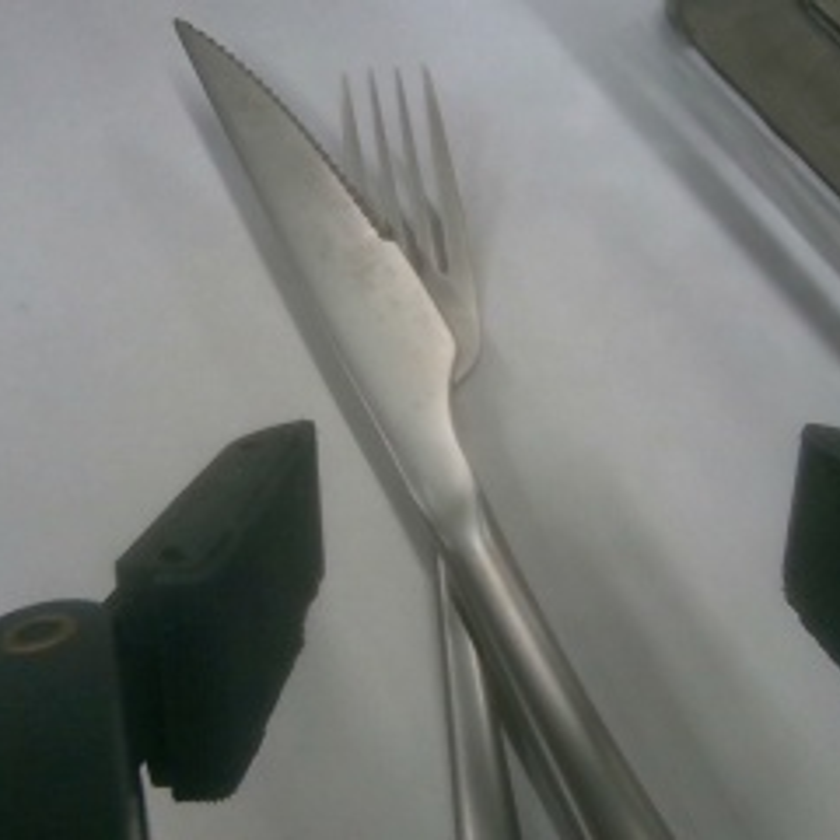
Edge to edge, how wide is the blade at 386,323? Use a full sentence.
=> The blade at 386,323 has a width of 17 mm.
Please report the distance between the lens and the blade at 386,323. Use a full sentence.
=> Seen from the camera, the blade at 386,323 lies at a depth of 142 mm.
